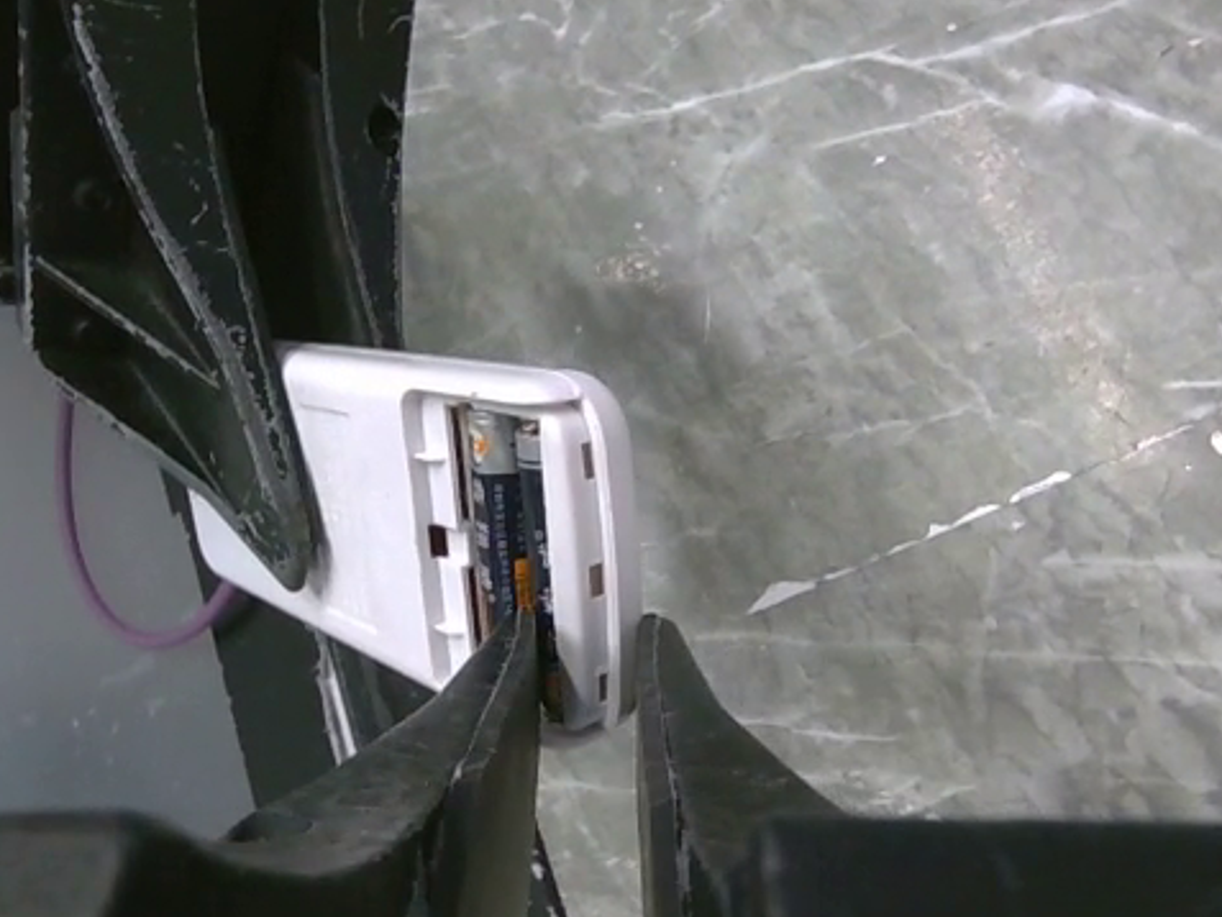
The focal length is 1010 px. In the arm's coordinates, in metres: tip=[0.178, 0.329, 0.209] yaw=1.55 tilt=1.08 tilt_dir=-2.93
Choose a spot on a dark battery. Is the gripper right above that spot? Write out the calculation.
Dark battery: at (531, 457)
Spot straight below the gripper: (589, 642)
Error right in the picture ≈ -0.001 m
Error up in the picture ≈ 0.024 m
Picture right, in the arm's axes = (cos(yaw), sin(yaw)) = (cos(1.55), sin(1.55)) = (0.021, 1.000)
Picture up, in the arm's axes = (-sin(yaw), cos(yaw)) = (-1.000, 0.021)
Move = error right * picture right + error up * picture up = -0.001 * (0.021, 1.000) + 0.024 * (-1.000, 0.021) = (-0.024, 0.000) m
New position = tip + move = (0.178, 0.329) + (-0.024, 0.000) = (0.154, 0.329) m
Length of the move = sqrt((-0.024)^2 + 0.000^2) = 0.024 m
Lined up (within 0.02 m)? 0.024 >= 0.02, so no
